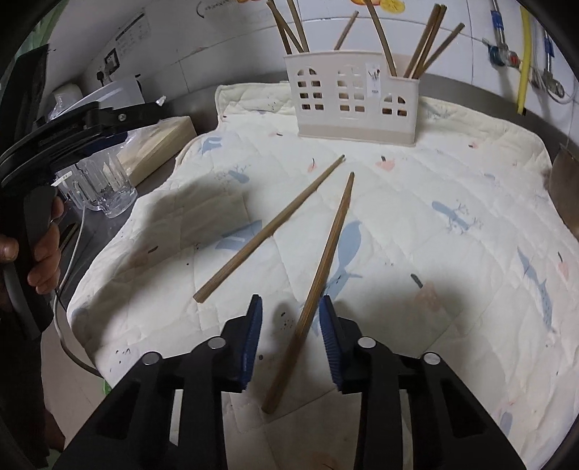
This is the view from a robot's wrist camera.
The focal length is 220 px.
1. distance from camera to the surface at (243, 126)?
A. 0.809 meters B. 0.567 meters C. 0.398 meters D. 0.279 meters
C
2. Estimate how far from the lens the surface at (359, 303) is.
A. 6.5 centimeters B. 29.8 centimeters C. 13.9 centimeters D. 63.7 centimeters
C
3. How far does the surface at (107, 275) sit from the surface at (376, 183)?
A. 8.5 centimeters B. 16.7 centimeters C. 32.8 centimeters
C
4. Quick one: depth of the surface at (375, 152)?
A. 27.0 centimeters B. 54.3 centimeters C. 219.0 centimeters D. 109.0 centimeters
A
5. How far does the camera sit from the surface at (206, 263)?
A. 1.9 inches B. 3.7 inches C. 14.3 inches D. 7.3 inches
D
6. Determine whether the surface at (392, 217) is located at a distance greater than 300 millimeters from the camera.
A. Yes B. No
B
